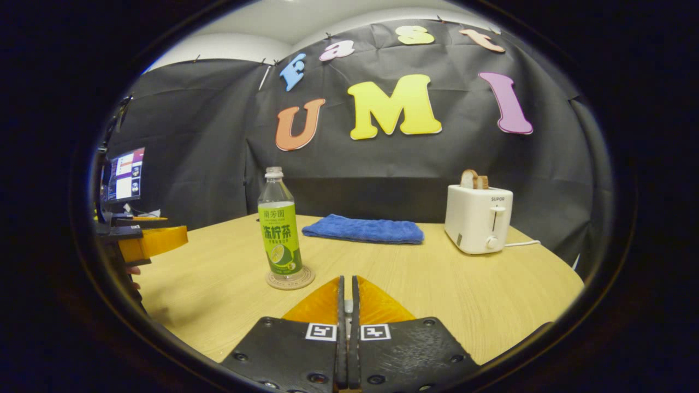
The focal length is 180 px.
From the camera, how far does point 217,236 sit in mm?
486

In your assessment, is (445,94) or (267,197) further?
(445,94)

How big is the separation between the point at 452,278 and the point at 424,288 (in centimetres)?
7.1

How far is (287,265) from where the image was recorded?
0.268 m

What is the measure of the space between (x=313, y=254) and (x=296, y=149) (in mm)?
664

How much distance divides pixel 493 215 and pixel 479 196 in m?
0.064

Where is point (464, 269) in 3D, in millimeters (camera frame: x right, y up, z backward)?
(237, -165, -284)

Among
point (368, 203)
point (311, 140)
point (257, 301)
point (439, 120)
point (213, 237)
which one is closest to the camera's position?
point (257, 301)

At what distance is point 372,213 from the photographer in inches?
28.21

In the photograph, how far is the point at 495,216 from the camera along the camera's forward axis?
30.0cm

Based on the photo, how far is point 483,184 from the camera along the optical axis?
38.0 centimetres

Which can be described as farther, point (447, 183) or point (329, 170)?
point (329, 170)

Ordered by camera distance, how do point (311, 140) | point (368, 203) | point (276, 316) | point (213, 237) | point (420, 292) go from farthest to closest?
point (311, 140) → point (368, 203) → point (213, 237) → point (420, 292) → point (276, 316)

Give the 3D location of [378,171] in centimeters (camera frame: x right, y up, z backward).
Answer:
(10.4, 13.1, -67.6)

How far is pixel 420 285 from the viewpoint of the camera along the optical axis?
26.1 centimetres

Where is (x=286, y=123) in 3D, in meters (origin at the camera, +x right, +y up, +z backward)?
(-0.387, 0.518, -0.888)

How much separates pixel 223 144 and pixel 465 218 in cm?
133.5

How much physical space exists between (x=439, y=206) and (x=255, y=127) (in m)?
1.258

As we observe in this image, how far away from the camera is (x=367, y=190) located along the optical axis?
0.708 m

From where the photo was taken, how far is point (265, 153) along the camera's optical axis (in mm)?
961

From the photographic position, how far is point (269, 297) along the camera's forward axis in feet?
0.729

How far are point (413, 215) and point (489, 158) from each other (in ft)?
1.286

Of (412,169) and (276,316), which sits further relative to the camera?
(412,169)
